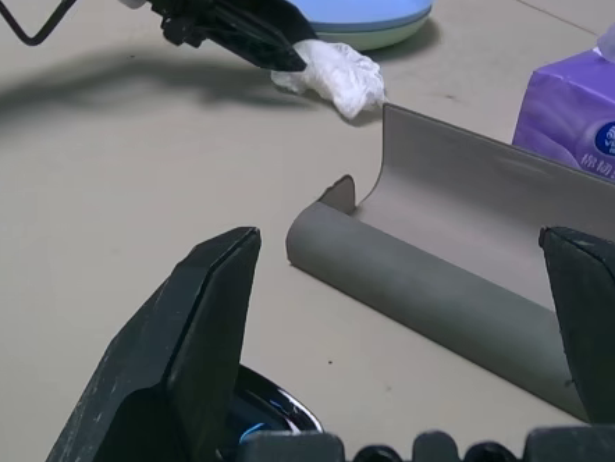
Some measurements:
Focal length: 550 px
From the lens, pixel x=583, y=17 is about 56.8 cm away.
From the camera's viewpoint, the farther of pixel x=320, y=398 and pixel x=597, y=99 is pixel x=597, y=99.
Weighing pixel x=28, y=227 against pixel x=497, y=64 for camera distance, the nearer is pixel x=28, y=227.
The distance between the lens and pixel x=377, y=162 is 33.4 cm.
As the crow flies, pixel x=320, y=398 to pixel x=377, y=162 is 16.9 cm.
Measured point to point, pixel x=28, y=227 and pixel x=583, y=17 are 57.5 cm apart.
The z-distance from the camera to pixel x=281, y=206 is 29.7 cm.
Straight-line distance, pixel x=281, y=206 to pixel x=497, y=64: 27.4 cm.
